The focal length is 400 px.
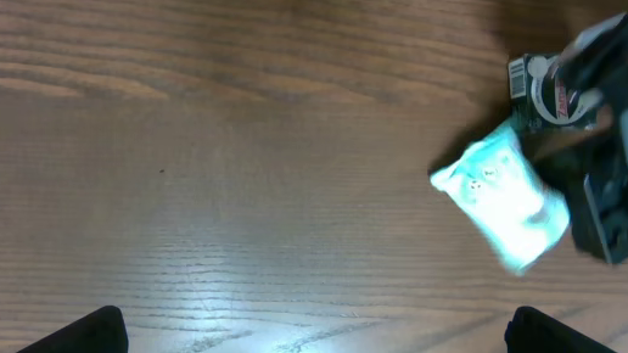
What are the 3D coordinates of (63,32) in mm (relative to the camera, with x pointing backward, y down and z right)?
(-287, -104, -181)

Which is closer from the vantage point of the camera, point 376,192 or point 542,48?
point 376,192

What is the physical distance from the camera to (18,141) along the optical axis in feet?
0.93

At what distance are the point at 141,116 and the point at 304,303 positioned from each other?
7.60 inches

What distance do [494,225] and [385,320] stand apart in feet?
0.40

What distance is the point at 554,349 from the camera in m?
0.07

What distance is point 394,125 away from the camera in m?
0.33

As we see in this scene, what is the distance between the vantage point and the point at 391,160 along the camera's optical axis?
0.33 metres

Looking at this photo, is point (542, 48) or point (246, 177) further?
point (542, 48)

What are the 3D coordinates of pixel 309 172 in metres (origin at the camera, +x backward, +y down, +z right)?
(-0.317, -0.003, -0.004)

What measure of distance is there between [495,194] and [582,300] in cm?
15.4

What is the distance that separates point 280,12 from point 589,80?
0.21m

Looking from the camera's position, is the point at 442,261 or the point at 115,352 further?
the point at 442,261

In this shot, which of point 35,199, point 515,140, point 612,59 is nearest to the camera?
point 612,59

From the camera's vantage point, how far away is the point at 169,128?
29.9 cm

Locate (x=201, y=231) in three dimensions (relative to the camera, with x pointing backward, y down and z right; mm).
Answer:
(-304, 43, -87)

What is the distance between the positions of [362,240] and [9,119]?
27.8cm

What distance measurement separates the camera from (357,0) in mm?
320

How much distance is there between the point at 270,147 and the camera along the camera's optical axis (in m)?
0.31

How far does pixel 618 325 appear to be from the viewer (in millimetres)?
366

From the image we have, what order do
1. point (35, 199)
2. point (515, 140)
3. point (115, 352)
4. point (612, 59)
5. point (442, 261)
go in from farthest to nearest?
1. point (442, 261)
2. point (515, 140)
3. point (35, 199)
4. point (612, 59)
5. point (115, 352)

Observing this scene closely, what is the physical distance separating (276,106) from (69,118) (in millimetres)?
152

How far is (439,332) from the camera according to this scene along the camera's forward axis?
33.8 cm
